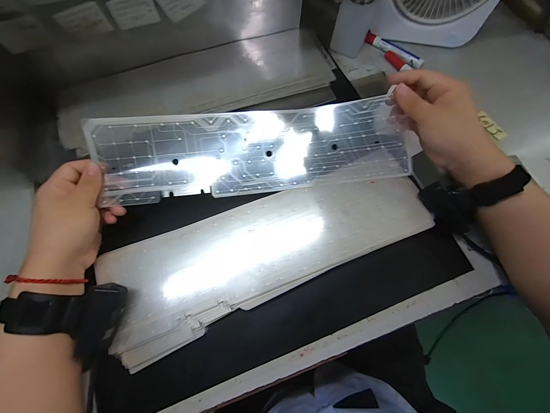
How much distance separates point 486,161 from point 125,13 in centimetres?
51.6

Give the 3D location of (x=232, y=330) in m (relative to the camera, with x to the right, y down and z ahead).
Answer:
(-0.052, 0.151, 0.297)

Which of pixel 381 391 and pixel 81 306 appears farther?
pixel 381 391

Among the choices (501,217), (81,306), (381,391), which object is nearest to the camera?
(81,306)

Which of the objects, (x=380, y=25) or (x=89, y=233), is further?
(x=380, y=25)

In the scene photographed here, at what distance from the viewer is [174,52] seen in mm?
428

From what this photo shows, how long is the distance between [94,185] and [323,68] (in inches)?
15.57

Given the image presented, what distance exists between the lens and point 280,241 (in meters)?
0.307

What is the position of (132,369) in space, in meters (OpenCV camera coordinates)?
(-0.159, 0.181, 0.269)

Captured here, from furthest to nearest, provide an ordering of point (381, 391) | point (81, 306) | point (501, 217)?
point (381, 391) > point (501, 217) > point (81, 306)

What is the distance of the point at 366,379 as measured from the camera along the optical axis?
440mm

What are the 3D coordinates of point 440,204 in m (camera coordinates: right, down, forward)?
(0.220, -0.003, 0.322)

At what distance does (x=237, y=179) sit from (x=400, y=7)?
41.7cm

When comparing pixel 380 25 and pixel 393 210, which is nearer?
pixel 393 210

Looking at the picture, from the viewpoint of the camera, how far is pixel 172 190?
315 millimetres

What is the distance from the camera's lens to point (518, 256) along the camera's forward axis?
288mm

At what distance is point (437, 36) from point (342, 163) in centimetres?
33.3

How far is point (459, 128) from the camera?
284 mm

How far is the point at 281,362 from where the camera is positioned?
282 mm

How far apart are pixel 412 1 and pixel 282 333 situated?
564mm

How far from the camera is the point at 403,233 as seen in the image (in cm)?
31.8

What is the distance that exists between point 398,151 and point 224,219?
25.8cm

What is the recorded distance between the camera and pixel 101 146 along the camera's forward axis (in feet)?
0.982
